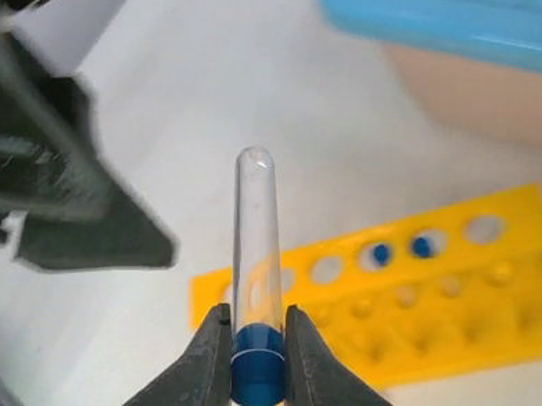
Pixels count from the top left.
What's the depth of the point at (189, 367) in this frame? 10.0 cm
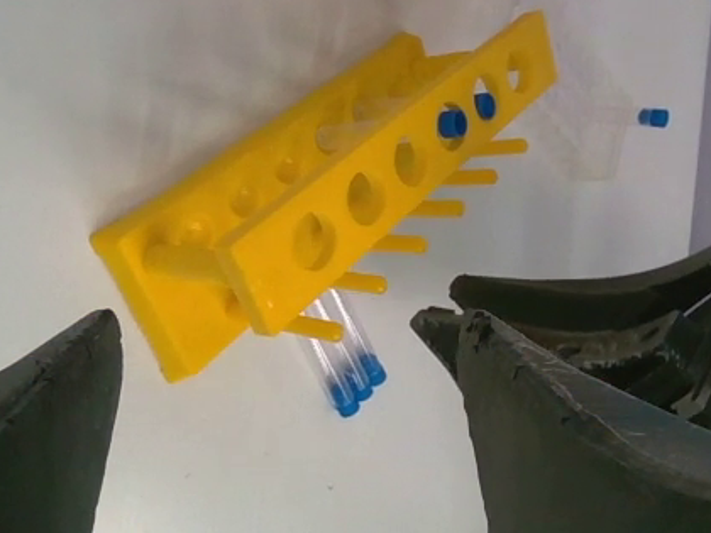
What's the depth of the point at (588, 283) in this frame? 32.8 cm
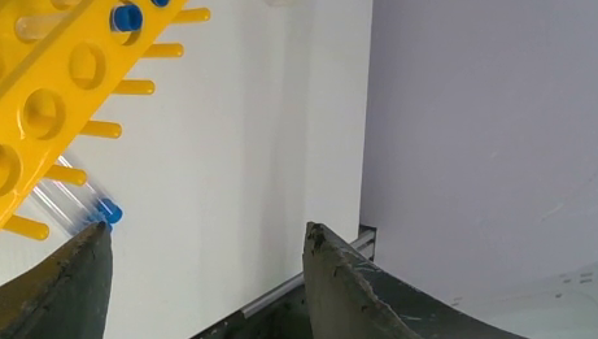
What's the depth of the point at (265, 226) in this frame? 59.0 cm
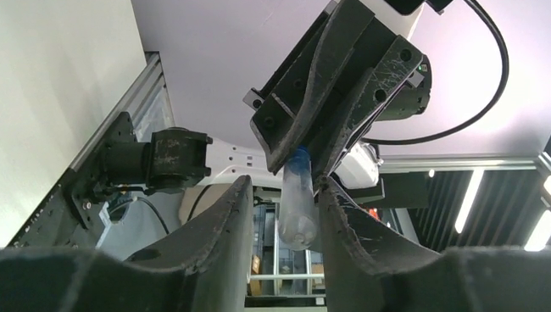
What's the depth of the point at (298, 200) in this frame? 12.6 cm
